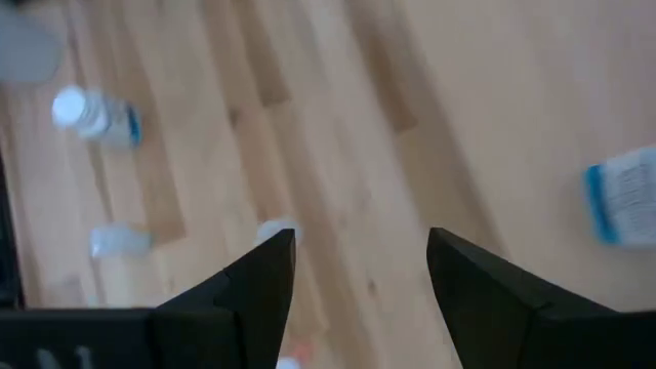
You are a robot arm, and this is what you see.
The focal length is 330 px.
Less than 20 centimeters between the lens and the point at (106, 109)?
no

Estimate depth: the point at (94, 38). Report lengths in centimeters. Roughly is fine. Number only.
46

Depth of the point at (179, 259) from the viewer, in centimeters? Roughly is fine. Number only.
39

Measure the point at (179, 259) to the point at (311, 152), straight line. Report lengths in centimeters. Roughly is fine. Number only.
20

